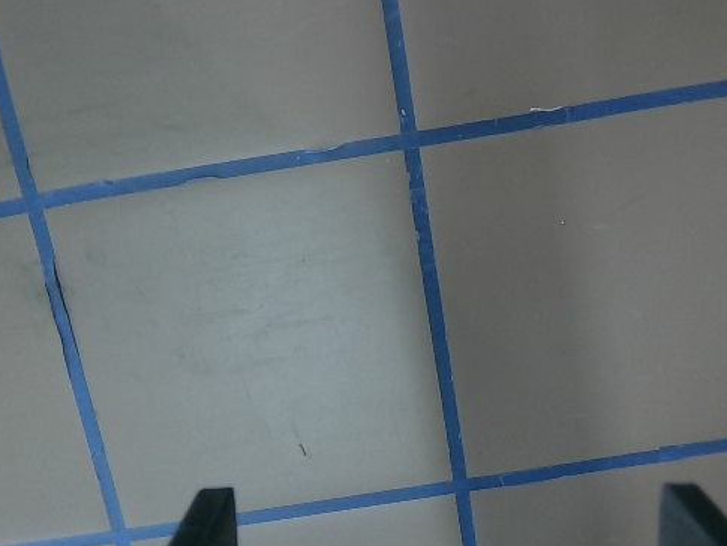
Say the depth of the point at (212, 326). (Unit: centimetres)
Roughly 45.9 cm.
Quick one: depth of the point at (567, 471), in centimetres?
Estimated at 47.6 cm.
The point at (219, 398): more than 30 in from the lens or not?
no
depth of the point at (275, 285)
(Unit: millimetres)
Maybe 451 mm.
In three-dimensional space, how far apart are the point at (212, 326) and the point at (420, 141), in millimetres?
About 180 mm, straight-line.
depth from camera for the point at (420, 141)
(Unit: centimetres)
Approximately 42.7 cm.
